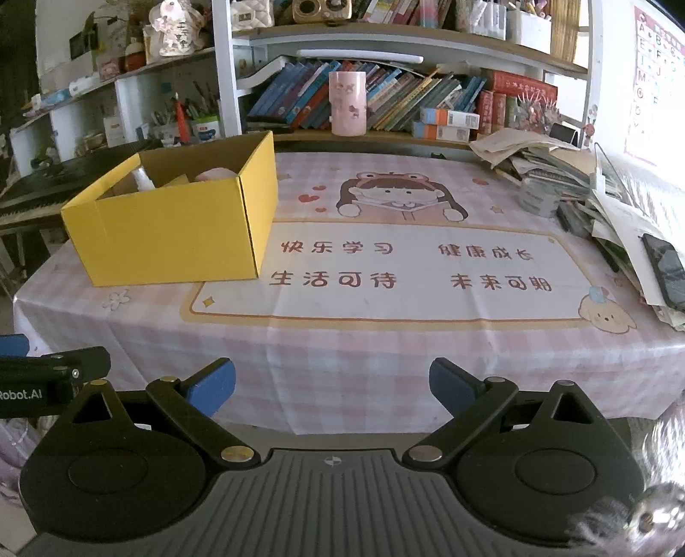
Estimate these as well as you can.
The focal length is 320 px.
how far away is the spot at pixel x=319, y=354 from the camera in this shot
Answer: Approximately 27.5 cm.
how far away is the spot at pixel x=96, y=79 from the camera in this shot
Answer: Approximately 67.7 cm.
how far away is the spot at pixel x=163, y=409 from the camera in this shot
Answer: Approximately 7.0 cm.
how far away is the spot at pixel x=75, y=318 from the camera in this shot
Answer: Approximately 30.9 cm.
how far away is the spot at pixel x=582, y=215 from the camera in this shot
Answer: Approximately 44.1 cm.
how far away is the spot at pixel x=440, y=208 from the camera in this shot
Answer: Approximately 47.9 cm.
